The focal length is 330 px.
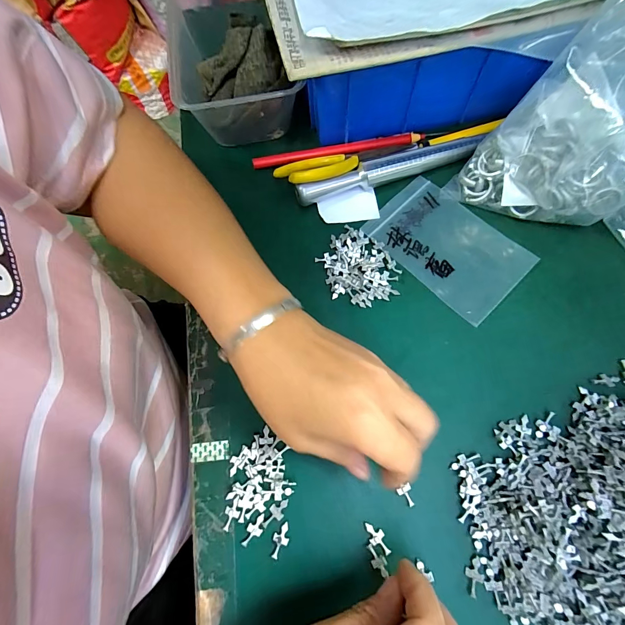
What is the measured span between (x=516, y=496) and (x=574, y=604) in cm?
6.5

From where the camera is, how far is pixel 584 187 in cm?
23.1

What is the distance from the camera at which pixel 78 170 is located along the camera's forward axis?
0.610ft

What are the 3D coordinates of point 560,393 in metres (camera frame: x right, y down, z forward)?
(0.181, 0.059, 0.238)

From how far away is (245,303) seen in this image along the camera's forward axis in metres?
0.178

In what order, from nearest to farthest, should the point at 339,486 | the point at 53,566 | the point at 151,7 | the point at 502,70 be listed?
the point at 53,566
the point at 339,486
the point at 502,70
the point at 151,7

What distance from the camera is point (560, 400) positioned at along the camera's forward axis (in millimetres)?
237

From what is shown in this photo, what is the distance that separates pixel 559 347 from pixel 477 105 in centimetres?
21.9

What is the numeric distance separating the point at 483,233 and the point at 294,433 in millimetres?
230

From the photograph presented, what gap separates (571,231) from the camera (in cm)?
27.8

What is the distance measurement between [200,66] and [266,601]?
0.421 meters

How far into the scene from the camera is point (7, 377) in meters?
0.145

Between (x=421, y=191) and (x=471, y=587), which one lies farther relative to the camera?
(x=421, y=191)

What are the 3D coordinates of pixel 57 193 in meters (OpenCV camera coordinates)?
(-0.149, -0.070, 0.191)

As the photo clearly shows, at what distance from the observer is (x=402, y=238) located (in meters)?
0.282

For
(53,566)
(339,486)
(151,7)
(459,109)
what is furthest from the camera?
(151,7)

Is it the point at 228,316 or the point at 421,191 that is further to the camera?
the point at 421,191

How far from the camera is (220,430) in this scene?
239 millimetres

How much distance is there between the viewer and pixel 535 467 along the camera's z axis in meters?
0.216

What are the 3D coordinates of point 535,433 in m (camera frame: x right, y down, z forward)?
(0.157, 0.085, 0.229)

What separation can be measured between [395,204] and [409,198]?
0.54 inches

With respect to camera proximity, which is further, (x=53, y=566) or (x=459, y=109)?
(x=459, y=109)

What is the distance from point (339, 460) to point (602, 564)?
168 millimetres
